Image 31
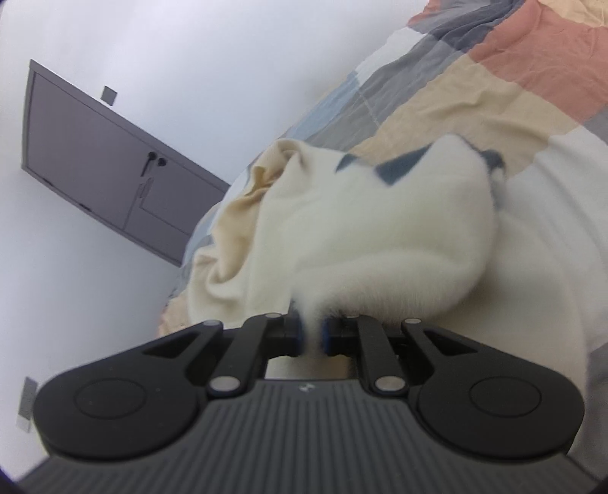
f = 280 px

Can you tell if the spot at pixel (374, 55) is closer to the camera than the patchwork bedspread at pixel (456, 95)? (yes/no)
no
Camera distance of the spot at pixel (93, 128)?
The camera is 1155 mm from the spot at pixel (93, 128).
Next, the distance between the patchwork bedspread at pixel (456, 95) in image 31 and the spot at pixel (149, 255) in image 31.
About 2065 mm, straight-line.
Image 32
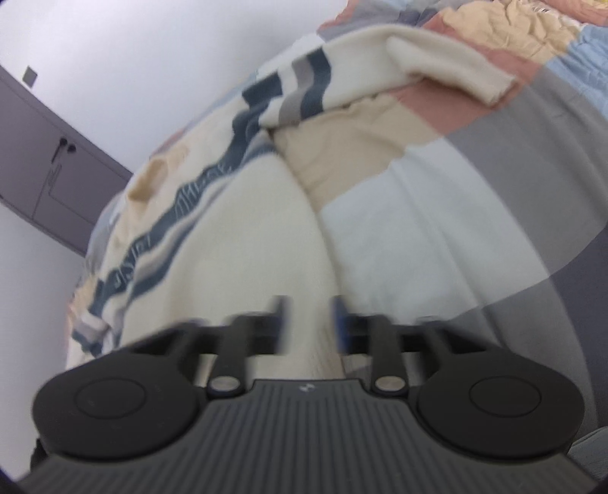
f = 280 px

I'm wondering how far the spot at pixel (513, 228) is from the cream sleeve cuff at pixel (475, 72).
Approximately 190 mm.
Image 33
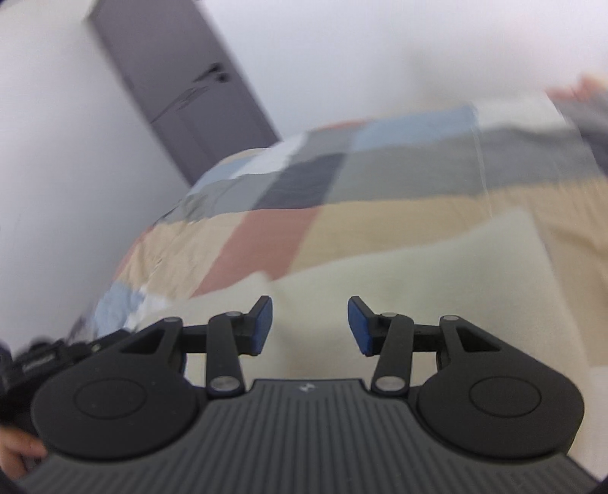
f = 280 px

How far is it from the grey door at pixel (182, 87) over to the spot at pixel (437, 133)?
Looks like 1402 mm.
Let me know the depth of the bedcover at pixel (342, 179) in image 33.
Around 488 mm.
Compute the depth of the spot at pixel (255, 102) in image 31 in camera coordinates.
The spot at pixel (255, 102) in image 31 sits about 1152 mm away.
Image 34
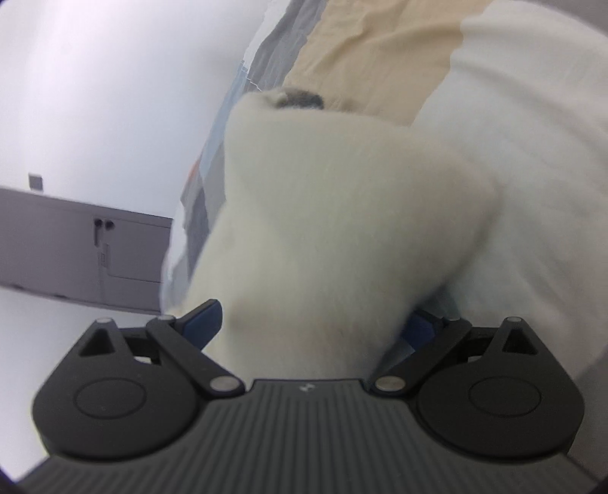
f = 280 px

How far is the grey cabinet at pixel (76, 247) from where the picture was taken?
It's about 1198 mm away.
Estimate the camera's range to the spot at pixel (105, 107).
It's about 835 mm away.
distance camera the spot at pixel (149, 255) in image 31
Close to 1828 mm.
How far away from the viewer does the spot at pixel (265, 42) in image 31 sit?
Roughly 962 mm.
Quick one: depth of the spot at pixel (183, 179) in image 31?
The spot at pixel (183, 179) in image 31 sits about 1434 mm away.
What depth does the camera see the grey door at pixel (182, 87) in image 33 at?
Somewhere near 1303 mm.
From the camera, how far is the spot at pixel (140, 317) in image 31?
1550 mm.
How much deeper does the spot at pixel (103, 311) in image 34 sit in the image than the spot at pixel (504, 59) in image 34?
I'd say 1480 mm.
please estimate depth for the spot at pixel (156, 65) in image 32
That's 895 mm.
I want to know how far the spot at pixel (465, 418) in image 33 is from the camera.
41 mm or so.
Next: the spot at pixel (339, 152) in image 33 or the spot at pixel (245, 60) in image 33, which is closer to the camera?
The spot at pixel (339, 152) in image 33 is nearer.
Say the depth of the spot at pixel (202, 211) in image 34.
I'd say 570 mm.
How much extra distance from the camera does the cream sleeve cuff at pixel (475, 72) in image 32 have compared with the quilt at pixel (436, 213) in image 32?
Around 31 mm deeper.
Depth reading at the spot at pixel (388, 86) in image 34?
I'd estimate 185 mm.
